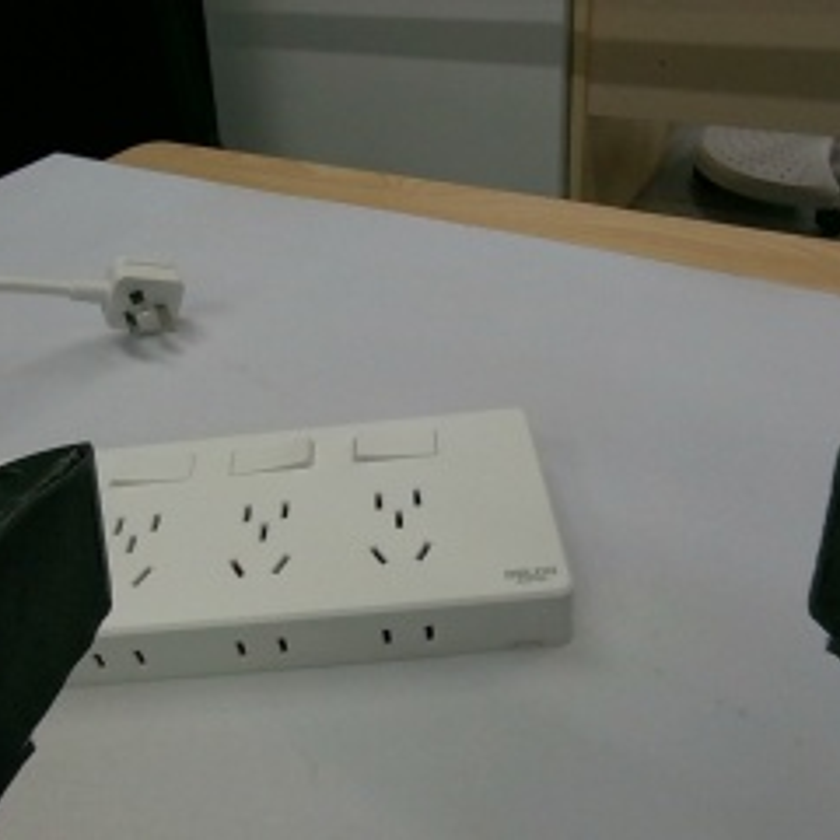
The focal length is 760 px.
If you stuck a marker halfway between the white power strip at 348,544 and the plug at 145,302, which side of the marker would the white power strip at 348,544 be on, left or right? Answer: right
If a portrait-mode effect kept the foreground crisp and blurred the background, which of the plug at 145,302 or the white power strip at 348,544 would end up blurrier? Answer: the plug
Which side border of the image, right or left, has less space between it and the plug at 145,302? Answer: left
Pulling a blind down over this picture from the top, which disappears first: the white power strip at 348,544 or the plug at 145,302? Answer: the plug
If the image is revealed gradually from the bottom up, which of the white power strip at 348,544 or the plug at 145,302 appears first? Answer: the white power strip
